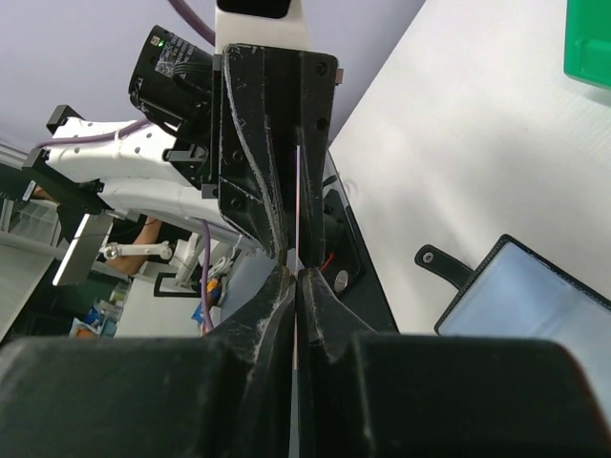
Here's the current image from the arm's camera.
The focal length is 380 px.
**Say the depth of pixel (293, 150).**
20.9 centimeters, roughly.

